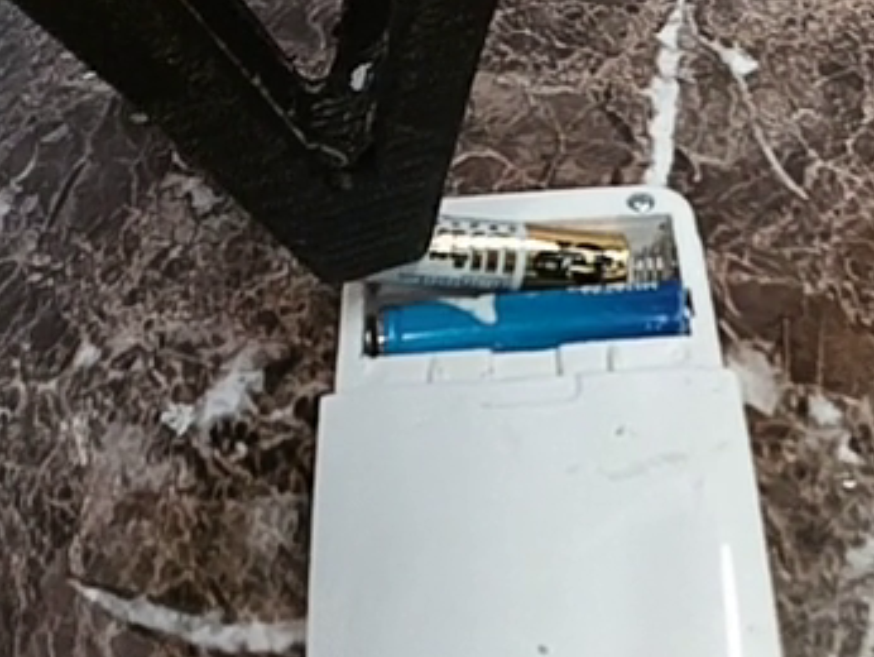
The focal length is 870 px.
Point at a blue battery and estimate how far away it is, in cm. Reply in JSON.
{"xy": [562, 317], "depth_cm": 11.5}
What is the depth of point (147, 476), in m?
0.123
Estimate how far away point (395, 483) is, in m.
0.103
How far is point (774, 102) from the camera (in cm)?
15.4
